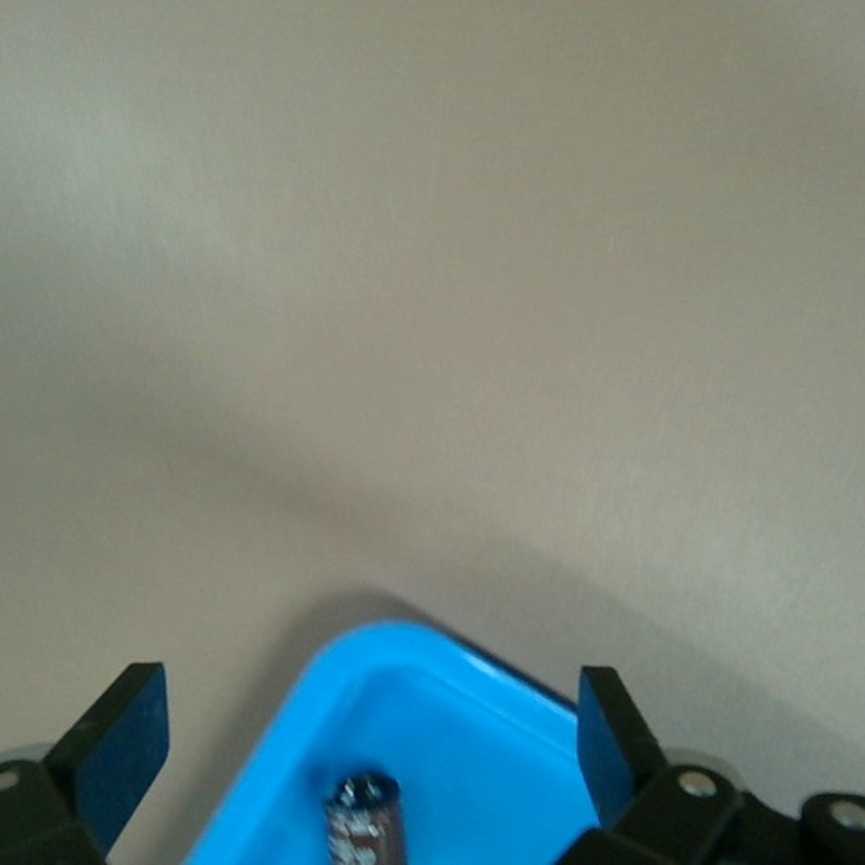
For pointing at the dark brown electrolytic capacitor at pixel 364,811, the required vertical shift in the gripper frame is down.
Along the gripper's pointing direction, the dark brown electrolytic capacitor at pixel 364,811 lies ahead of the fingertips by 0.08m.
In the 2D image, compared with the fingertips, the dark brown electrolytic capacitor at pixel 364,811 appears lower.
